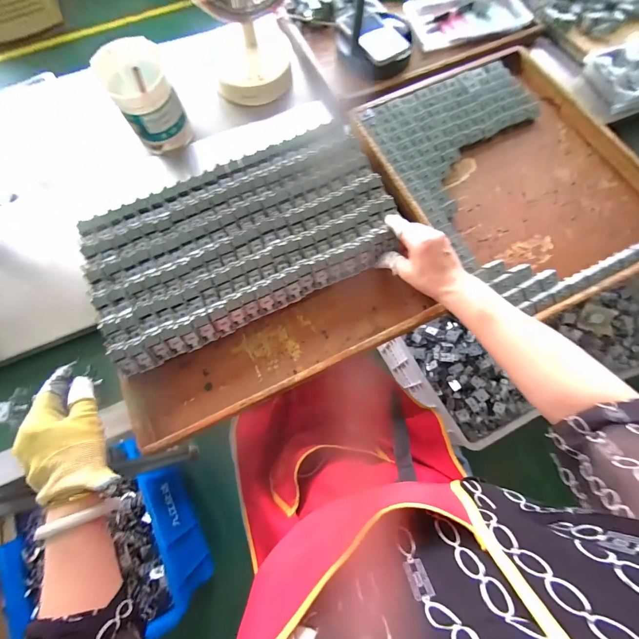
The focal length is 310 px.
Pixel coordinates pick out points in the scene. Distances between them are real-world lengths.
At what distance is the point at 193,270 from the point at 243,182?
17.0 cm

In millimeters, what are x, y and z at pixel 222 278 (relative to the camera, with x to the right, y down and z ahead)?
(-145, -62, 461)

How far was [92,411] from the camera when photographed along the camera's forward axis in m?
0.36

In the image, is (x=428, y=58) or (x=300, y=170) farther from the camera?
(x=428, y=58)

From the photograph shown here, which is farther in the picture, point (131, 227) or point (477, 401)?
point (477, 401)

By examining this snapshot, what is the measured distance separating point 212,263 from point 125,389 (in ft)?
0.73

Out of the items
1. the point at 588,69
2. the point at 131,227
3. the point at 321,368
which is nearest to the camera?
the point at 321,368

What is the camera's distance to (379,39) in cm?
67.3

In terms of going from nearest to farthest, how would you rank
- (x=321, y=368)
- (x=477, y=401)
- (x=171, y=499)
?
(x=321, y=368), (x=477, y=401), (x=171, y=499)

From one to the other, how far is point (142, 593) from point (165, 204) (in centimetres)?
105.6

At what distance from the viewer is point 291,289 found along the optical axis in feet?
1.56

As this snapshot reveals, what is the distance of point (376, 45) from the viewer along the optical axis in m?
0.68

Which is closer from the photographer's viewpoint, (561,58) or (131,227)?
(131,227)

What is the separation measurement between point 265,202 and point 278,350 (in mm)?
241

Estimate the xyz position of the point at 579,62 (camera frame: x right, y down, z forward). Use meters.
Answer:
(0.562, -0.554, 0.667)

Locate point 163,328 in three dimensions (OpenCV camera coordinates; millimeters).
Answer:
(-219, 12, 434)

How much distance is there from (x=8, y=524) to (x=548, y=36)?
1396 mm

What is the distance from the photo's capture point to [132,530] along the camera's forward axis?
0.90 meters

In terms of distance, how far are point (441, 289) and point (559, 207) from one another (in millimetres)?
329

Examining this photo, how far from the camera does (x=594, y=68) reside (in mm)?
627

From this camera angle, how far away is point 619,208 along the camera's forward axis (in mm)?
524

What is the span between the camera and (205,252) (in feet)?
1.54

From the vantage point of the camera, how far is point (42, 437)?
1.071 ft
